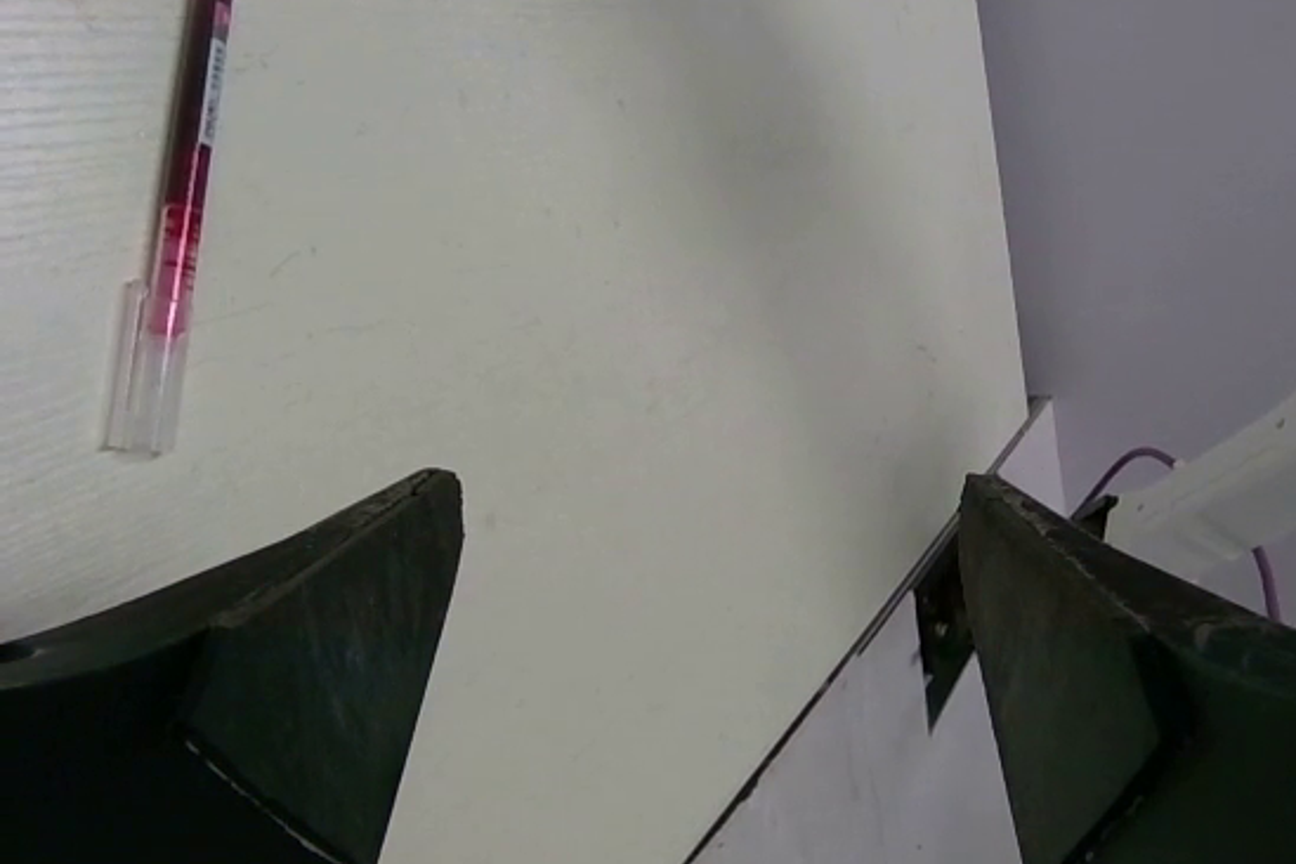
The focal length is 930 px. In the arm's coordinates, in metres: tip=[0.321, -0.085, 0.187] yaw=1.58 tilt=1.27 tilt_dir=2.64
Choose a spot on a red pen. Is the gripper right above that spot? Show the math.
Red pen: pixel (178, 168)
Spot straight below the gripper: (166, 484)
Gap right in the picture: about -0.006 m
Gap up in the picture: about 0.083 m
Picture right, in the arm's axes = (cos(yaw), sin(yaw)) = (cos(1.58), sin(1.58)) = (-0.009, 1.000)
Picture up, in the arm's axes = (-sin(yaw), cos(yaw)) = (-1.000, -0.009)
Move = gap right * picture right + gap up * picture up = -0.006 * (-0.009, 1.000) + 0.083 * (-1.000, -0.009) = (-0.083, -0.007) m
Goal = tip + move = (0.321, -0.085) + (-0.083, -0.007) = (0.238, -0.092) m
Distance to move = sqrt((-0.083)^2 + (-0.007)^2) = 0.083 m
Lined up (within 0.02 m)? 0.083 >= 0.02, so no
